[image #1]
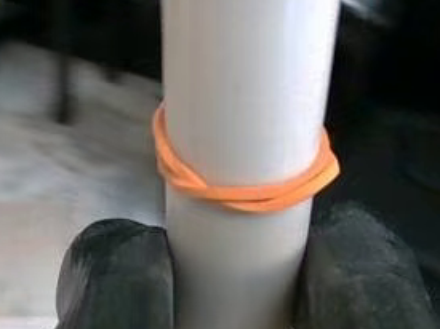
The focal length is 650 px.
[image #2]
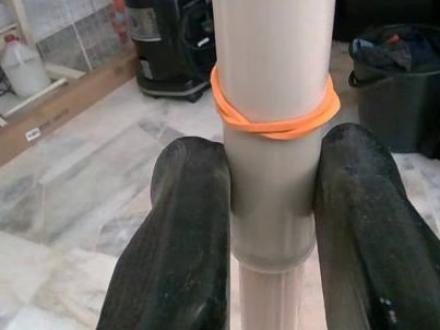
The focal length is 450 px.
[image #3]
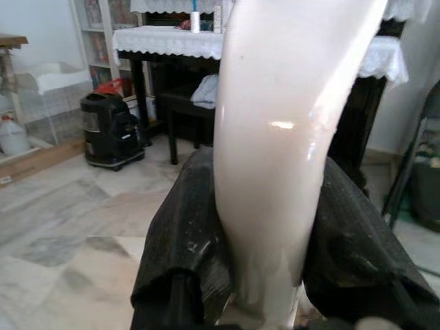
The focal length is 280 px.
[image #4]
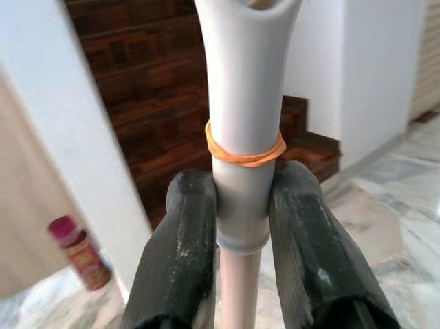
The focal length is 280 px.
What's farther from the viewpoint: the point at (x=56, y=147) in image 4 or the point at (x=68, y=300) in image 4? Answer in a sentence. The point at (x=68, y=300) in image 4 is deeper.
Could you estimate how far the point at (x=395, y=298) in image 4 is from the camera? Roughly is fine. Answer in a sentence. The camera is 33 in from the point at (x=395, y=298) in image 4.
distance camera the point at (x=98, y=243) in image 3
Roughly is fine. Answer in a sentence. It's about 44 in away.
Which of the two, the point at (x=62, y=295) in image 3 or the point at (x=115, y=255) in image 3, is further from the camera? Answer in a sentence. The point at (x=115, y=255) in image 3 is further.
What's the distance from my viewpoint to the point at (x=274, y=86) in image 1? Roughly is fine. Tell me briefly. Roughly 3 in from the viewpoint.
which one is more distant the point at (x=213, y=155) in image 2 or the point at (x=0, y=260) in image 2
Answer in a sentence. The point at (x=0, y=260) in image 2, it's more distant.
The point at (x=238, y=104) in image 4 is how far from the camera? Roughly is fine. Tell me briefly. 3 in, roughly.
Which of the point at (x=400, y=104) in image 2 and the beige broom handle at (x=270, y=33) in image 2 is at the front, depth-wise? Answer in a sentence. Pretty sure it's the beige broom handle at (x=270, y=33) in image 2.
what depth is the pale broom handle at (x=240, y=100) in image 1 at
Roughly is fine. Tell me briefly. Around 3 in.
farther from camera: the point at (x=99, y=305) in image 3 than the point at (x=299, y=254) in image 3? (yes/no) yes
